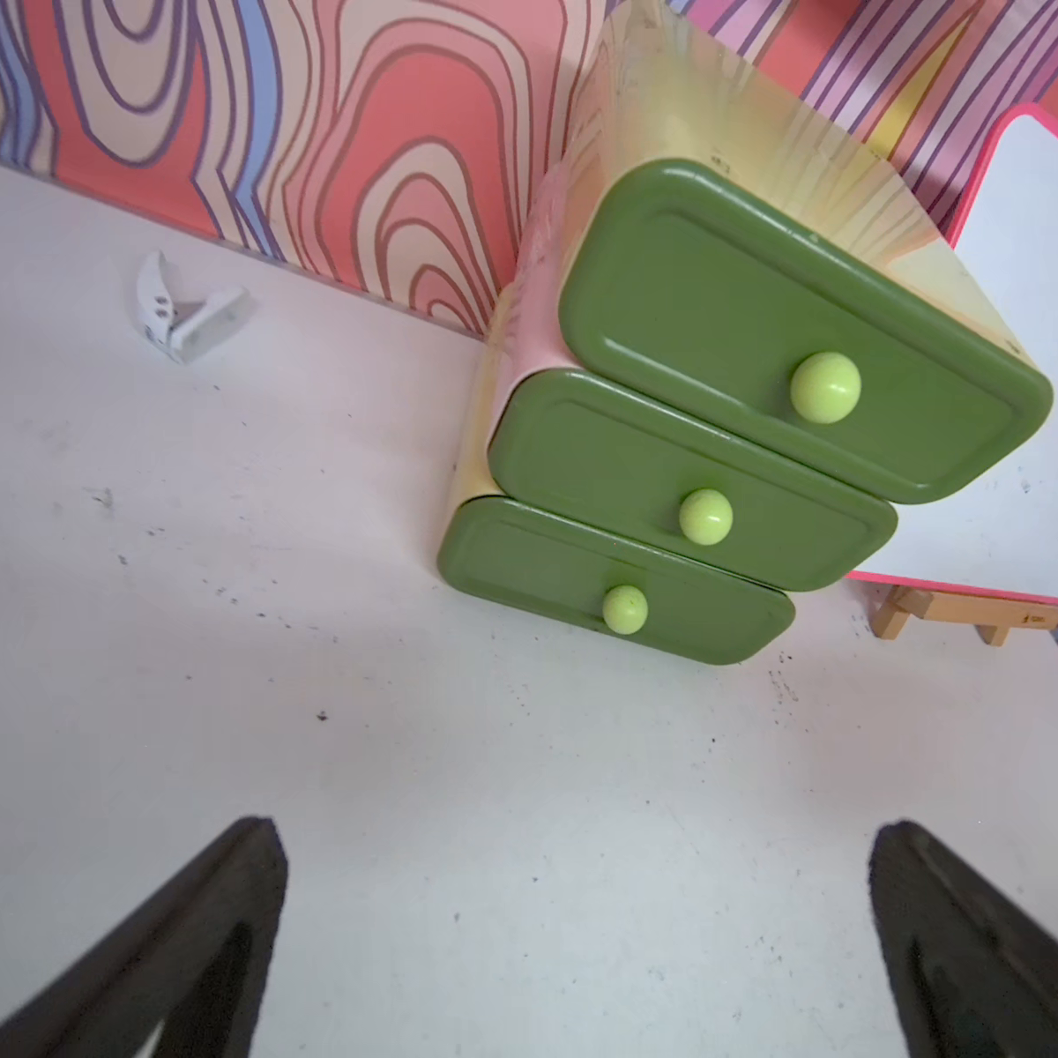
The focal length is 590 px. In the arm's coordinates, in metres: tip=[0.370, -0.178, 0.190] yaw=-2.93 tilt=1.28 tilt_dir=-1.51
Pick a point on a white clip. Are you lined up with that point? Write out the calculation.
White clip: at (191, 328)
Spot straight below the gripper: (373, 1010)
Gap right in the picture ≈ -0.167 m
Gap up in the picture ≈ 0.259 m
Picture right, in the arm's axes = (cos(yaw), sin(yaw)) = (cos(-2.93), sin(-2.93)) = (-0.978, -0.210)
Picture up, in the arm's axes = (-sin(yaw), cos(yaw)) = (0.210, -0.978)
Move = gap right × picture right + gap up × picture up = -0.167 × (-0.978, -0.210) + 0.259 × (0.210, -0.978) = (0.218, -0.218) m
Goal = tip + move = (0.370, -0.178) + (0.218, -0.218) = (0.588, -0.396) m
Length of the move = √(0.218² + (-0.218)²) = 0.308 m
Lined up (within 0.02 m)? 0.308 ≥ 0.02, so no
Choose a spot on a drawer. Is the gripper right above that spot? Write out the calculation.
Drawer: at (602, 457)
Spot straight below the gripper: (373, 1010)
Gap right in the picture ≈ 0.028 m
Gap up in the picture ≈ 0.160 m
Picture right, in the arm's axes = (cos(yaw), sin(yaw)) = (cos(-2.93), sin(-2.93)) = (-0.978, -0.210)
Picture up, in the arm's axes = (-sin(yaw), cos(yaw)) = (0.210, -0.978)
Move = gap right × picture right + gap up × picture up = 0.028 × (-0.978, -0.210) + 0.160 × (0.210, -0.978) = (0.006, -0.162) m
Goal = tip + move = (0.370, -0.178) + (0.006, -0.162) = (0.376, -0.340) m
Length of the move = √(0.006² + (-0.162)²) = 0.162 m
Lined up (within 0.02 m)? 0.162 ≥ 0.02, so no
